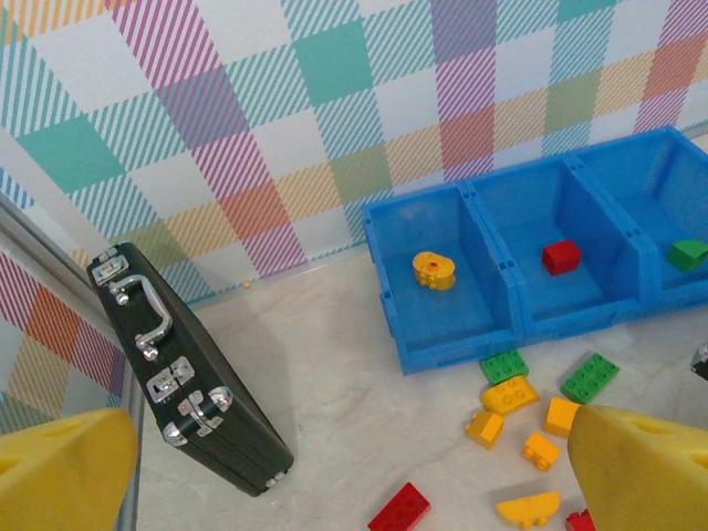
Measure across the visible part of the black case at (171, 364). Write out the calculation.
True span ≈ 33.8 cm
Opposite edges: (97, 257), (260, 492)
Span in pixels = √((260 − 97)² + (492 − 257)²) = 286 px
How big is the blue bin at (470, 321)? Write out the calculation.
True span ≈ 24.5 cm
Opposite edges: (421, 193), (466, 360)
Span in pixels = √((466 − 421)² + (360 − 193)²) = 173 px
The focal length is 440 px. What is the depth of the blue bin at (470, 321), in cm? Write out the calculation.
Distance from the camera = focal length × true span ÷ span in pixels = 440 × 24.5 ÷ 173 = 62.3 cm
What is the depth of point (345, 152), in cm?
64.1
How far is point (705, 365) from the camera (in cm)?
39.9
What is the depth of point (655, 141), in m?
0.616
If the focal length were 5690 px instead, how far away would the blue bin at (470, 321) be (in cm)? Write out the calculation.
Distance from the camera = focal length × true span ÷ span in pixels = 5690 × 24.5 ÷ 173 = 805.8 cm
